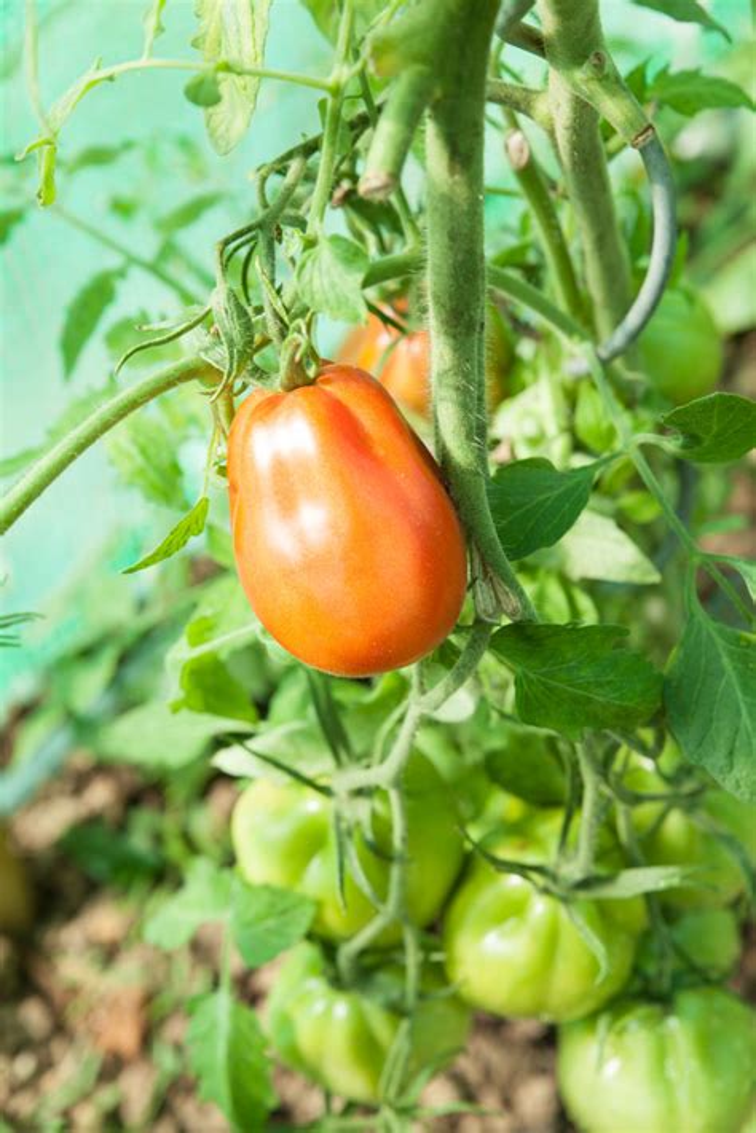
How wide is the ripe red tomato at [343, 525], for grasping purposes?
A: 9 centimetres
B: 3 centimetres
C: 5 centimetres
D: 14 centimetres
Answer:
C: 5 centimetres
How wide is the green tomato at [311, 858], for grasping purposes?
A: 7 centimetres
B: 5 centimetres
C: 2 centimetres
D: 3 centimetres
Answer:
A: 7 centimetres
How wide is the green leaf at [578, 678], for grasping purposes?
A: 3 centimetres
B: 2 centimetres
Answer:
A: 3 centimetres
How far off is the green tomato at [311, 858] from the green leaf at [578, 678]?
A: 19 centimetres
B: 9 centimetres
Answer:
A: 19 centimetres
